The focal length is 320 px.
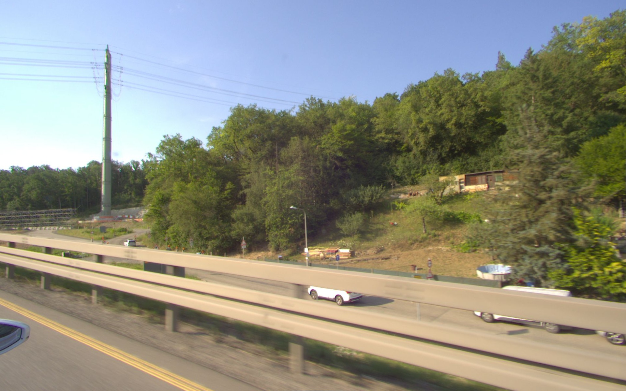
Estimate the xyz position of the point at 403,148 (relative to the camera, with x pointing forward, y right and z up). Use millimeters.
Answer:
(63645, 17835, 10145)

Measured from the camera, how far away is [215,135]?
7798cm

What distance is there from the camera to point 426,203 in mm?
48824

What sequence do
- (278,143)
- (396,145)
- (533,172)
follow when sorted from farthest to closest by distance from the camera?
(396,145)
(278,143)
(533,172)

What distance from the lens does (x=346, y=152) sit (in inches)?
2480

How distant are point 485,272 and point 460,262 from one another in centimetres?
368

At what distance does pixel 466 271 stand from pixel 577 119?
946 inches

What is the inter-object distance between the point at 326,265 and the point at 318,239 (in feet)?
49.3

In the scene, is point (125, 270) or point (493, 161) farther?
point (493, 161)

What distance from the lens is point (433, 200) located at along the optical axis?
4862cm

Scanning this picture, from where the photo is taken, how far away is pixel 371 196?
4924 cm

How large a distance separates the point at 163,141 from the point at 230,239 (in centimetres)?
3870

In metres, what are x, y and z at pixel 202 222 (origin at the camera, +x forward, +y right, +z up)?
(51.14, -17.76, -3.22)

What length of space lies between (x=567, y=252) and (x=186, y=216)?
48953 mm

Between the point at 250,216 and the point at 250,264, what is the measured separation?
8.99 m

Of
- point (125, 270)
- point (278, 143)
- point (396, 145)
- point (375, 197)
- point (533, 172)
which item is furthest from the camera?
point (396, 145)

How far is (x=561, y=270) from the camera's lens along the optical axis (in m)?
18.2

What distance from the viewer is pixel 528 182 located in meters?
20.2

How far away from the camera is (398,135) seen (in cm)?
6729

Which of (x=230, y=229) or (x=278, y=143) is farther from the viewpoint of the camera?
(x=278, y=143)

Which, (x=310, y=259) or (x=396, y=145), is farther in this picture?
(x=396, y=145)

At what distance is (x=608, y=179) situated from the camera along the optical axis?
32736mm

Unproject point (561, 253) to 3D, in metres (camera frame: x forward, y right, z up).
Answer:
(18.34, 14.20, -2.90)
